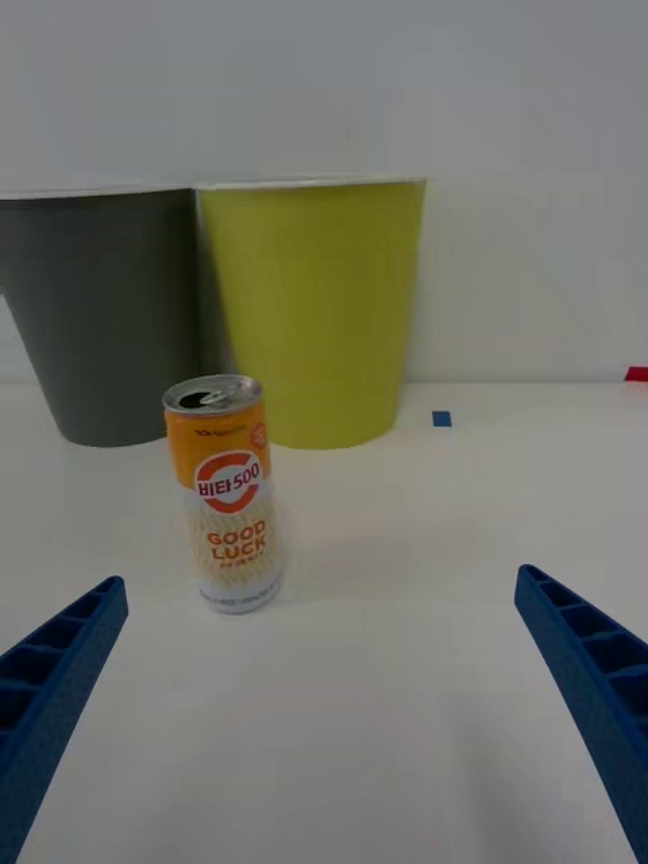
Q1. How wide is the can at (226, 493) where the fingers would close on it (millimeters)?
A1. About 47 millimeters.

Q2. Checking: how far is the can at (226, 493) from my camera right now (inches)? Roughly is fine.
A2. The camera is 11 inches from the can at (226, 493).

